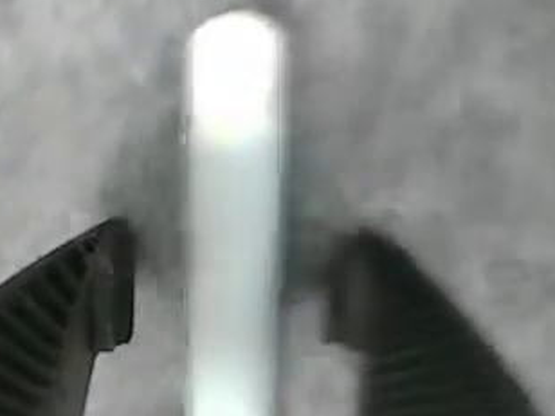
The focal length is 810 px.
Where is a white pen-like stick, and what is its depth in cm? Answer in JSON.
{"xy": [236, 117], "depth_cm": 10.9}
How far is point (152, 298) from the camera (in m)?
0.123
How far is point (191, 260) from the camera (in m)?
0.119
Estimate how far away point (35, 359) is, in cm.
9.7
